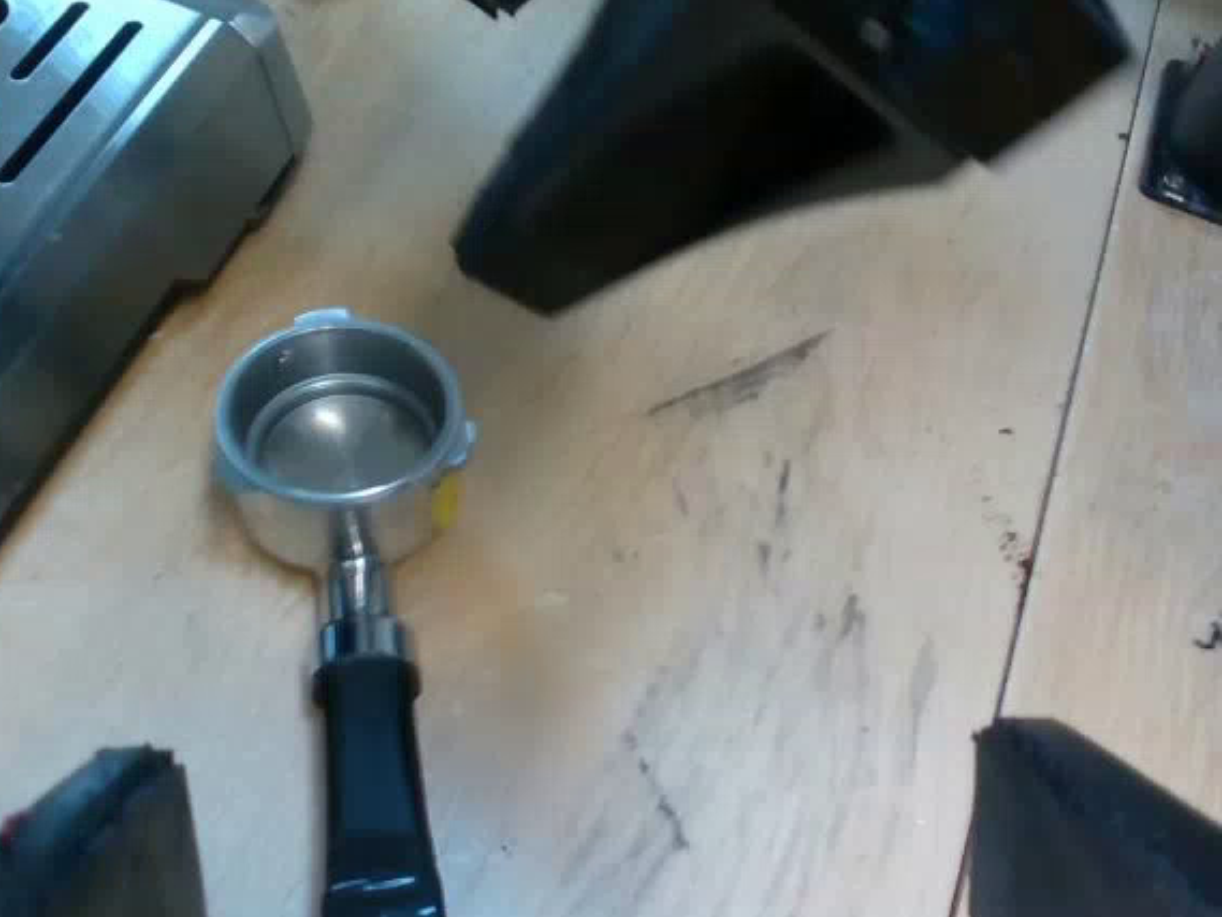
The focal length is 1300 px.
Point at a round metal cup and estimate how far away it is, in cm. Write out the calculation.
Position in the image: (342, 426)
Endpoints: (297, 563), (377, 323)
Span in pixels = sqrt((377 - 297)^2 + (563 - 323)^2) = 253 px
Actual span: about 6.5 cm
Depth = focal length * actual span / span in pixels = 1300 * 6.5 / 253 = 33.4 cm
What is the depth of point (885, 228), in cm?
43.5
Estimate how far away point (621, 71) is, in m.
0.165
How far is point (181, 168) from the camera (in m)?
0.341
